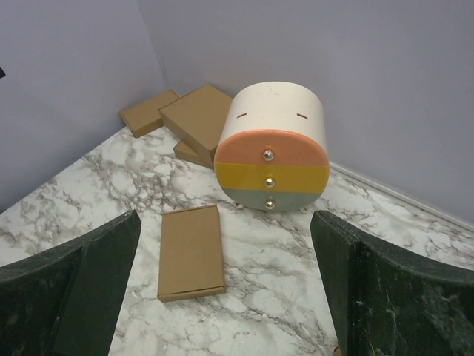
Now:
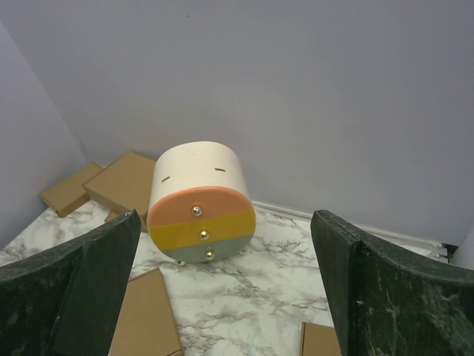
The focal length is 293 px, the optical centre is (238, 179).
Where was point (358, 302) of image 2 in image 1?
on the gripper
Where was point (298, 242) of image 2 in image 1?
[366, 215]
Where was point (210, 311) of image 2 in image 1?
[259, 259]
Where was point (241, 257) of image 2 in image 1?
[301, 215]
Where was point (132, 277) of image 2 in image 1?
[189, 207]
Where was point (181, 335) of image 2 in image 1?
[226, 273]
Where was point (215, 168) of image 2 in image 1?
[297, 113]
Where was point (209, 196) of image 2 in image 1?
[284, 141]
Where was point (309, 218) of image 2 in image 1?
[385, 192]
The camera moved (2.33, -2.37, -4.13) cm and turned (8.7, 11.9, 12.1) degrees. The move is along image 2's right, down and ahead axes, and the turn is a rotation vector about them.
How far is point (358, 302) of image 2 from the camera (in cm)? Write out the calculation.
Same point in image 1: it moves with the camera, so can't triangulate
Estimated depth ≈ 9.6 cm
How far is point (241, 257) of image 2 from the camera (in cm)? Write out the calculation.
Same point in image 1: (301, 215)
Lens distortion: small
With the camera's turn undone = (301, 215) rotated by (-8.7, -11.9, -12.1) degrees = (251, 252)
Disparity in x = 251 − 241 = 10 px
Pixels from centre = 251 − 238 = 13 px
Depth = (focal length × move right − pixels from centre × move ahead) / disparity = (293 × 2.33 − 13 × (-4.13)) / 10 = (682.69 − (-53.69)) / 10 = 736.38 / 10 = 73.6 cm
